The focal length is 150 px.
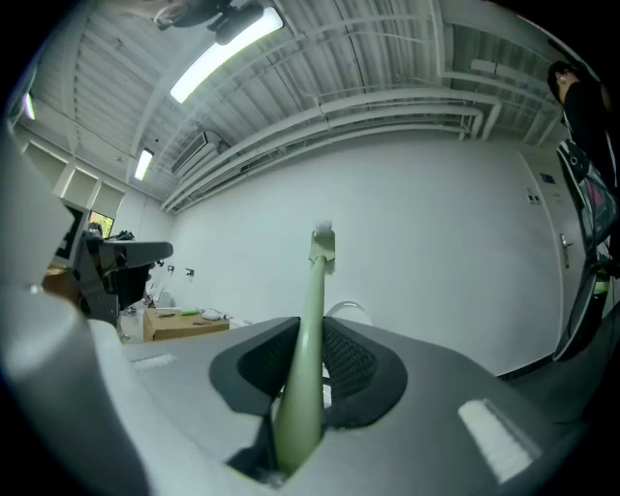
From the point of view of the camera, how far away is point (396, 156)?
44.46 inches

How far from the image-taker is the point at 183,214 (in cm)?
288.3

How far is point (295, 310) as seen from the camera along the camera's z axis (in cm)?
110.0

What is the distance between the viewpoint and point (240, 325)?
1019mm

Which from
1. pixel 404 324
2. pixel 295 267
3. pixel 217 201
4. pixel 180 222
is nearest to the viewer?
pixel 404 324

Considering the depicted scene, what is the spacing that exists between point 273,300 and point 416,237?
1.23 m

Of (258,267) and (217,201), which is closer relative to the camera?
(258,267)

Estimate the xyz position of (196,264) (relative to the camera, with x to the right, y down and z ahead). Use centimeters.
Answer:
(-184.5, 31.0, 194.3)

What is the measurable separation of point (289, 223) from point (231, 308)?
1111 mm

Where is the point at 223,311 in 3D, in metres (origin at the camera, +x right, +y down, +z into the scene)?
(-1.016, 0.751, 1.425)

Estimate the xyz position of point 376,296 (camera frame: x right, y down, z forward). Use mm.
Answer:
(423, 344, 899)

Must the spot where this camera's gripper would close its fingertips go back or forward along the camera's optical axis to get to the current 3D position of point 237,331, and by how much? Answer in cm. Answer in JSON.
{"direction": "back", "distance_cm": 3.4}

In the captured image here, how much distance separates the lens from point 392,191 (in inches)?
41.84

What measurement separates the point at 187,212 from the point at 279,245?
10.130 feet

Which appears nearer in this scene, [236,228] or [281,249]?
[281,249]

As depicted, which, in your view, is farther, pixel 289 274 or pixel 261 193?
pixel 261 193

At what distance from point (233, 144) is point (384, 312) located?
8.622 feet

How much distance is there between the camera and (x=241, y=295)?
1.37m

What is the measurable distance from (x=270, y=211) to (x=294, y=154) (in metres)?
0.71

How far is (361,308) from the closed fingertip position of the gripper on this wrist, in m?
0.89

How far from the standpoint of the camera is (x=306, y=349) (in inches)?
3.46

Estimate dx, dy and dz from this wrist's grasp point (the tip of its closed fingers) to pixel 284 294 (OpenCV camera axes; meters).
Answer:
(-0.233, 0.365, 1.075)

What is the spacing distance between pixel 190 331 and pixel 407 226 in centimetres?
181.1

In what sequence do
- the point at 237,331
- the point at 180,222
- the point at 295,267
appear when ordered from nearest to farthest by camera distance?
1. the point at 237,331
2. the point at 295,267
3. the point at 180,222

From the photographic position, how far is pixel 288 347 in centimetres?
8.8

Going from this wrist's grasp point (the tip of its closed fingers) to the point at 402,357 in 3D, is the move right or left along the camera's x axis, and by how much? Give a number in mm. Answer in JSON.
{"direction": "right", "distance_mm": 47}

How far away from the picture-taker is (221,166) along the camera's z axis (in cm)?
175.5
